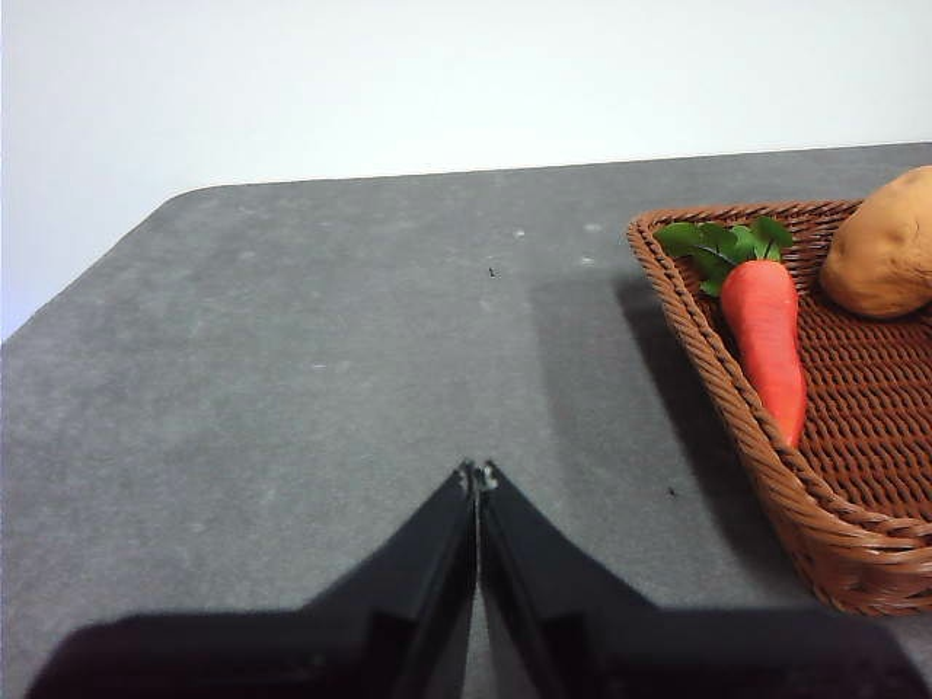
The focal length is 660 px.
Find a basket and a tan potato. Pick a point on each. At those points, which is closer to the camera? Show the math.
Basket: at (728, 379), depth ≈ 26.3 cm
Tan potato: at (884, 245), depth ≈ 36.2 cm
Depths: 26.3 < 36.2
Closer to the camera: basket
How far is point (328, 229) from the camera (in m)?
0.607
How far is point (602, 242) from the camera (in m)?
0.542
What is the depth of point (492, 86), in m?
0.695
